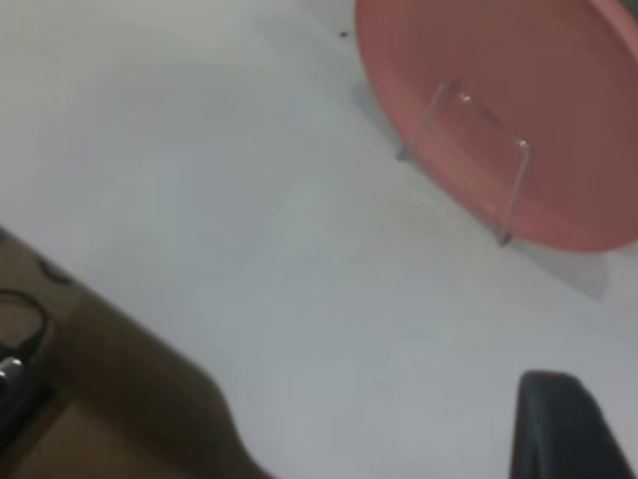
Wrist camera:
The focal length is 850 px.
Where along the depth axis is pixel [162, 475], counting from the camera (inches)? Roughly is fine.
approximately 50 in

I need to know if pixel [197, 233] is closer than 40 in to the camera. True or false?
true

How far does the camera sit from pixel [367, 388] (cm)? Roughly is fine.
approximately 49 cm

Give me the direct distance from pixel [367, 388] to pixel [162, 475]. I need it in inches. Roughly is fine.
approximately 34 in

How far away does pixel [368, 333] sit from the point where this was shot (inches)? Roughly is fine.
approximately 20 in

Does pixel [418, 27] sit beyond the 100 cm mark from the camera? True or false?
false

